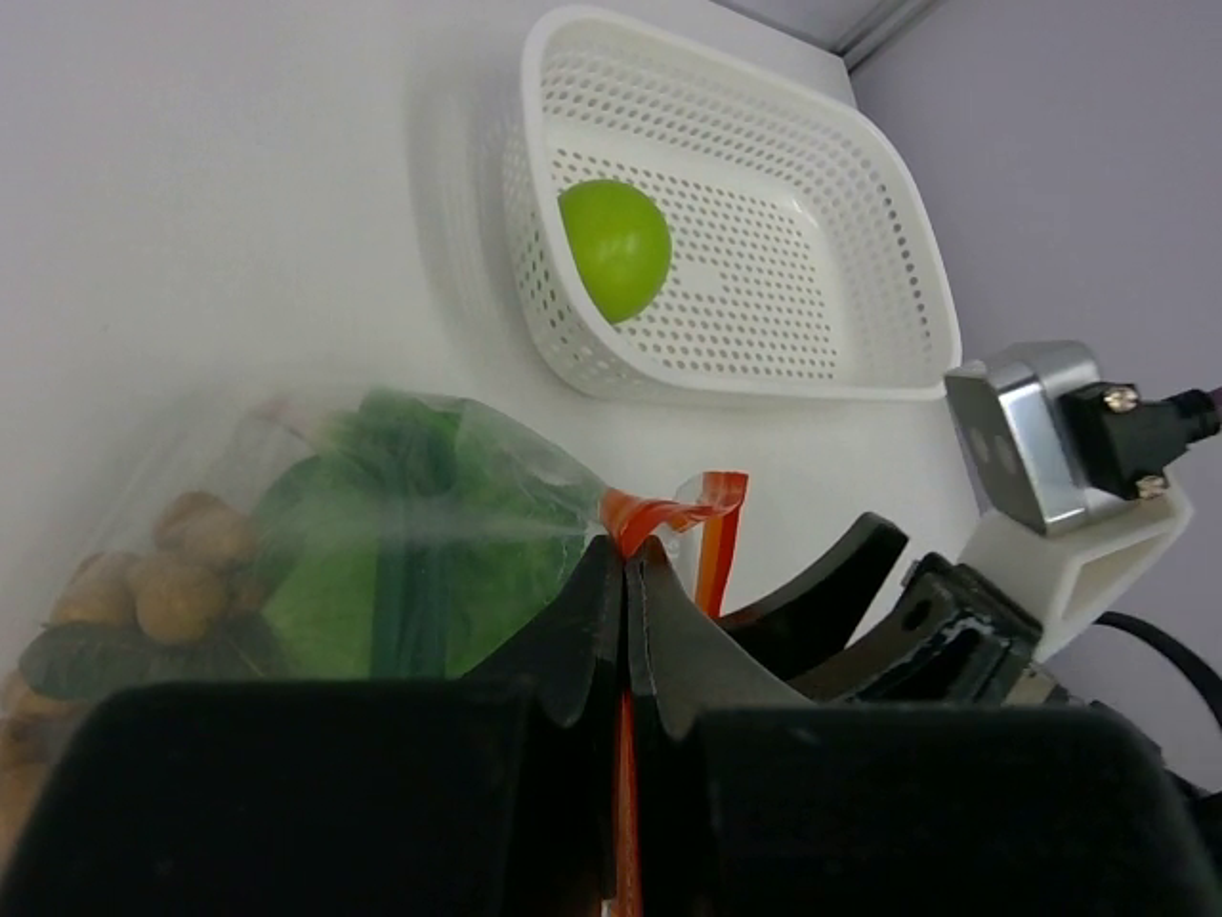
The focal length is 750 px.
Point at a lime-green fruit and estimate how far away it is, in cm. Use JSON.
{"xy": [617, 230], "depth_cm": 40.3}
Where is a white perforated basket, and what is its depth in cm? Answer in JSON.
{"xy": [804, 291], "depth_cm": 60.4}
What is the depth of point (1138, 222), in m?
0.595
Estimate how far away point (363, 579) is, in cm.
31.9
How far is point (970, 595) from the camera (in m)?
0.164
